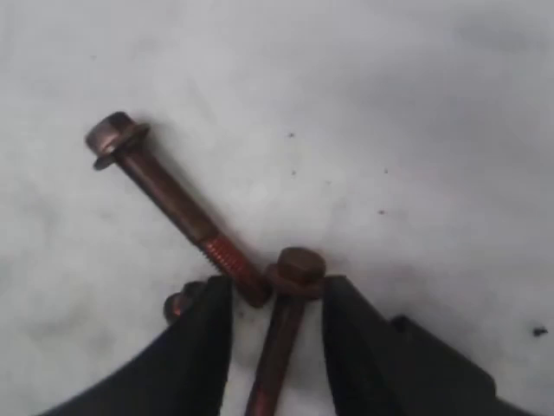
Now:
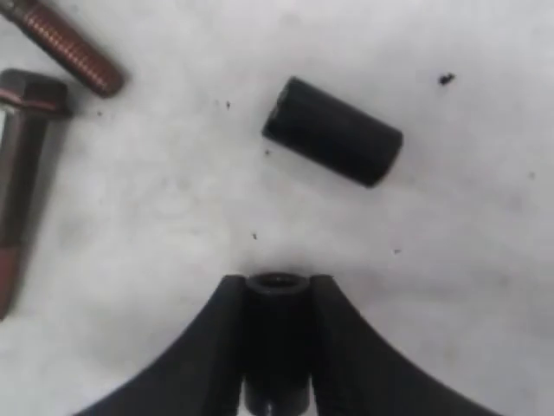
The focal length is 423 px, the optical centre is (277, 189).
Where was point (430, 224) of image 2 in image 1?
out of view
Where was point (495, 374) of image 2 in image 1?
out of view
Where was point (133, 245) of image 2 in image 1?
out of view
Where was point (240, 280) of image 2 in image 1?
on the gripper
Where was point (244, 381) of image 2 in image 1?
on the gripper
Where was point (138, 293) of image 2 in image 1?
out of view
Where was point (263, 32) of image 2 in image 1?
[397, 267]
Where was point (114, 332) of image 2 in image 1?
out of view
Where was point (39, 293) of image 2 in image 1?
out of view
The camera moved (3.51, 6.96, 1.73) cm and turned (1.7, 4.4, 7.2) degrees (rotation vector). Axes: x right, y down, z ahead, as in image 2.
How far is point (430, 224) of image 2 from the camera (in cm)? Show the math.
In image 1: out of view, so can't triangulate
Depth by eye ≈ 13.2 cm
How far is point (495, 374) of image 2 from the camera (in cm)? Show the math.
In image 1: out of view, so can't triangulate
Depth by eye ≈ 14.0 cm
